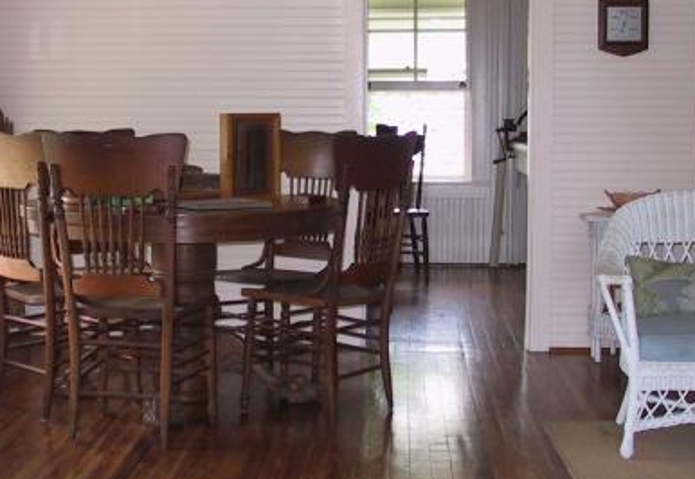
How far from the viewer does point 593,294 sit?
248 inches

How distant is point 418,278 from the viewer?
28.8 feet

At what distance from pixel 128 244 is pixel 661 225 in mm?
2102

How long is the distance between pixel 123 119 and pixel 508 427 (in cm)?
284

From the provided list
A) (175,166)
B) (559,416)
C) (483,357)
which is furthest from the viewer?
(483,357)

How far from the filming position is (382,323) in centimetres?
486

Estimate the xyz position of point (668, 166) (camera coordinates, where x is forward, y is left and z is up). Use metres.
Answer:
(6.39, -1.63, 0.37)

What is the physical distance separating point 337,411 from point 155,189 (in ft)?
4.07

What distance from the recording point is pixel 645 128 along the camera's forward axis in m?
6.36

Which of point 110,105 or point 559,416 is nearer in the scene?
point 559,416

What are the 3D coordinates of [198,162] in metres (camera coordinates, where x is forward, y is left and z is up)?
(6.57, 0.79, 0.41)

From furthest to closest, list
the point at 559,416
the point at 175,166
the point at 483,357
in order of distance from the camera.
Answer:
1. the point at 483,357
2. the point at 559,416
3. the point at 175,166

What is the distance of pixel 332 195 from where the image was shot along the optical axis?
5.55 m

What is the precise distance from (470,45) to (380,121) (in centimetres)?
90

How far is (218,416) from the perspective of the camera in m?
4.76

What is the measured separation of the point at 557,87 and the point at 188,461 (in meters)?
3.07

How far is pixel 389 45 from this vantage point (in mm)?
9648

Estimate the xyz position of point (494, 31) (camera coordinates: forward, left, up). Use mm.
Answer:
(9497, -1121, 1593)

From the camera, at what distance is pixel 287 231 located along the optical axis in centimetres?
446

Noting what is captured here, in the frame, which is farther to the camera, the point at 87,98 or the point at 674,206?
the point at 87,98

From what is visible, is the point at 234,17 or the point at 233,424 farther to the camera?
the point at 234,17

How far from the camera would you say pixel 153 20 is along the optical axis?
644 centimetres

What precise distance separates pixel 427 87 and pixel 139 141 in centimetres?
564
